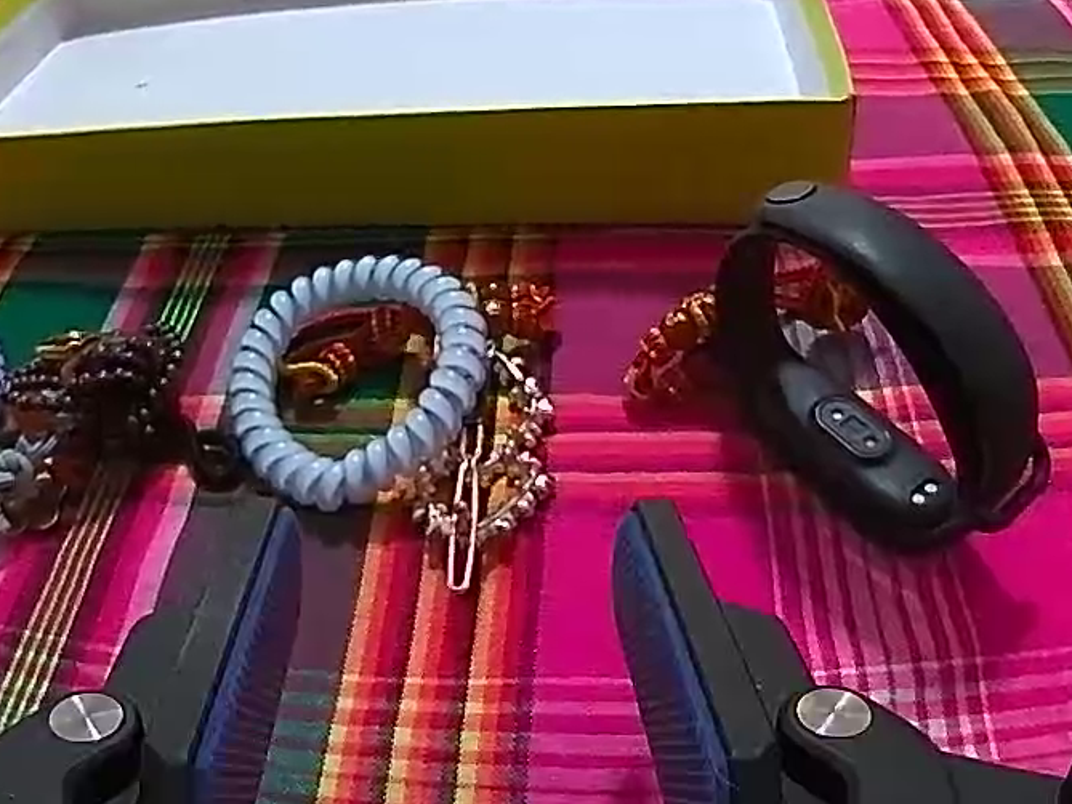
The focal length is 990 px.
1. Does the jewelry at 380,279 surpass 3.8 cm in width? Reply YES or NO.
YES
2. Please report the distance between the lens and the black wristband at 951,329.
12.6 cm
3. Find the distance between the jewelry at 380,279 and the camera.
19.8 cm
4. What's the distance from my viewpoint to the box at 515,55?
29.8 cm
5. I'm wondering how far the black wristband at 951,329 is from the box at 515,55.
19.5 cm
